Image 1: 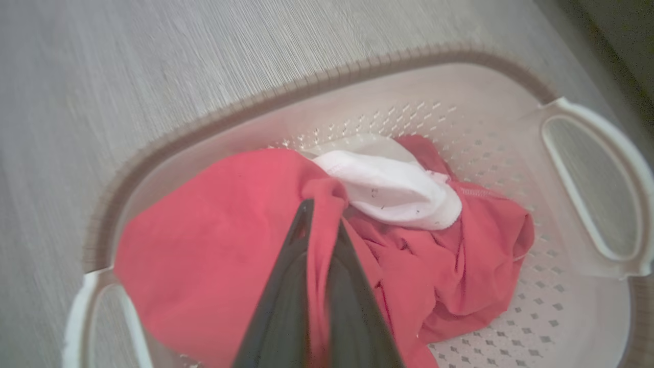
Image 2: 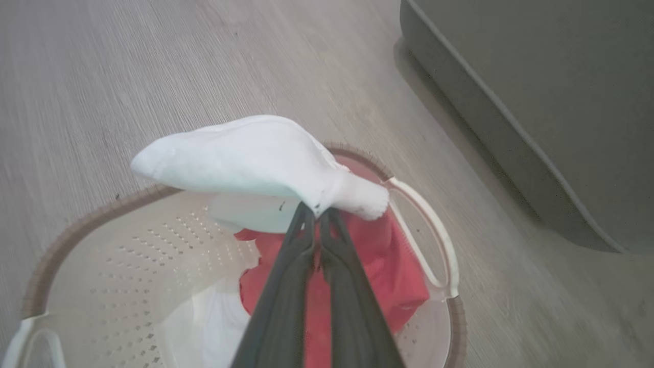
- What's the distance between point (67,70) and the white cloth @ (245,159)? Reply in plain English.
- Around 48.8cm.
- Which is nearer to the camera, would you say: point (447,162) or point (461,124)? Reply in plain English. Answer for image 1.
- Point (461,124) is in front.
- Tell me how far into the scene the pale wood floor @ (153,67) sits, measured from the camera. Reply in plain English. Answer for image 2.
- About 41.2cm from the camera.
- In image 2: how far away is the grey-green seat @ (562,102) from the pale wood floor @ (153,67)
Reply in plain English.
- ~61.0cm
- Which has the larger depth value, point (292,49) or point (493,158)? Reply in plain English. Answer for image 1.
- Point (292,49), it's more distant.
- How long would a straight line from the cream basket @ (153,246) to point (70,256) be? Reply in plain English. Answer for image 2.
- Roughly 7.6cm in a straight line.
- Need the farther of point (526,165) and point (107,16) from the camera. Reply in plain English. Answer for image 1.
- The more distant is point (107,16).
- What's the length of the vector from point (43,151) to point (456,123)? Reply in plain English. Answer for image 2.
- I get 69.2cm.
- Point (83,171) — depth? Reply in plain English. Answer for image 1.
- About 30.1cm from the camera.
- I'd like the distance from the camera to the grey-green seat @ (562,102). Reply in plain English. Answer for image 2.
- It's 30.9cm away.
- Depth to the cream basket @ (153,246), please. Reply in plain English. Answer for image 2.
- About 24.2cm.
